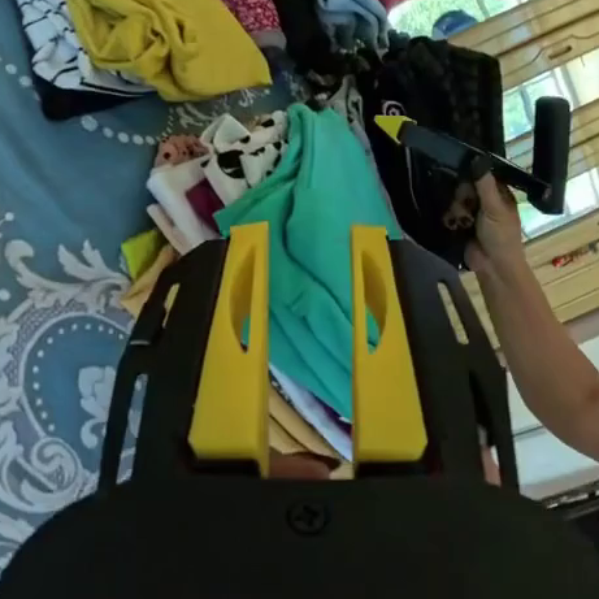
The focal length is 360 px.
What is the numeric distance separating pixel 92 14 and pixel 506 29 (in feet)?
4.03

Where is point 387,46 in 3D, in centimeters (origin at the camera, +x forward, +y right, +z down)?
(59.8, 17.7, -49.7)

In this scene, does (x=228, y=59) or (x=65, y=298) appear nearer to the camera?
(x=65, y=298)

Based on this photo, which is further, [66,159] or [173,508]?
[66,159]

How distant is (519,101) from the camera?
98.9 centimetres

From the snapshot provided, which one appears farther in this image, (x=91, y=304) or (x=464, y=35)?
(x=464, y=35)

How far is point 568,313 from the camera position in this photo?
4.638 feet

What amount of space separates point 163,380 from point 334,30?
0.71 metres

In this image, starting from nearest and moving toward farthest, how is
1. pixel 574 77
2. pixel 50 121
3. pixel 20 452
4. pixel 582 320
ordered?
pixel 20 452 < pixel 50 121 < pixel 574 77 < pixel 582 320

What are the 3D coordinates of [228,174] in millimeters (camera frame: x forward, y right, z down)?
(252, -53, -90)

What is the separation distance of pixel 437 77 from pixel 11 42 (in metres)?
0.61

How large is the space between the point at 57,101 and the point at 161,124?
128mm

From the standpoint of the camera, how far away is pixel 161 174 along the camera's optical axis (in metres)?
0.25

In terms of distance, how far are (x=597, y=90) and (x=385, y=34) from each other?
93.8 centimetres

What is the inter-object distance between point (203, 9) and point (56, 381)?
40.7cm

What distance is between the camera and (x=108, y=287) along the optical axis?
239 mm

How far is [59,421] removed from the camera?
0.597 feet

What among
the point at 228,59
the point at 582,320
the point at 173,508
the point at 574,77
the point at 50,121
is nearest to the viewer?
the point at 173,508

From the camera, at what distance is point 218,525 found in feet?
0.17

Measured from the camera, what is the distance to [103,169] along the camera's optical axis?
262 mm

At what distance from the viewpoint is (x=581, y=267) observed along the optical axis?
1271 mm

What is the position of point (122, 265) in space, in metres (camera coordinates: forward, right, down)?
(0.254, -0.132, -0.022)

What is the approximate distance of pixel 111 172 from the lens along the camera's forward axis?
26.8cm
